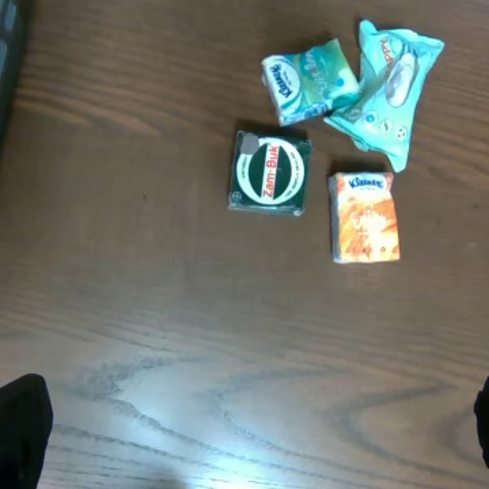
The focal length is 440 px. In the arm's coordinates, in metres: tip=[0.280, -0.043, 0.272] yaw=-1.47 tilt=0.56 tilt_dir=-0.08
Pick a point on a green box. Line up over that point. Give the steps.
Green box: at (270, 160)
Where the gripper would land: (221, 316)
Gap right in the picture ≈ 0.036 m
Gap up in the picture ≈ 0.128 m
Picture right, in the arm's axes = (cos(yaw), sin(yaw)) = (cos(-1.47), sin(-1.47)) = (0.101, -0.995)
Picture up, in the arm's axes = (-sin(yaw), cos(yaw)) = (0.995, 0.101)
Move = gap right * picture right + gap up * picture up = 0.036 * (0.101, -0.995) + 0.128 * (0.995, 0.101) = (0.131, -0.023) m
New position = tip + move = (0.280, -0.043) + (0.131, -0.023) = (0.411, -0.066) m
Distance to move = sqrt(0.131^2 + (-0.023)^2) = 0.133 m
Lined up before the move (within 0.02 m)? 0.133 >= 0.02, so no
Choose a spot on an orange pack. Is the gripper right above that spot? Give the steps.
Orange pack: at (363, 208)
Where the gripper would land: (221, 316)
Gap right in the picture ≈ 0.111 m
Gap up in the picture ≈ 0.089 m
Picture right, in the arm's axes = (cos(yaw), sin(yaw)) = (cos(-1.47), sin(-1.47)) = (0.101, -0.995)
Picture up, in the arm's axes = (-sin(yaw), cos(yaw)) = (0.995, 0.101)
Move = gap right * picture right + gap up * picture up = 0.111 * (0.101, -0.995) + 0.089 * (0.995, 0.101) = (0.100, -0.101) m
New position = tip + move = (0.280, -0.043) + (0.100, -0.101) = (0.380, -0.144) m
Distance to move = sqrt(0.100^2 + (-0.101)^2) = 0.142 m
Lined up (within 0.02 m)? 0.142 >= 0.02, so no
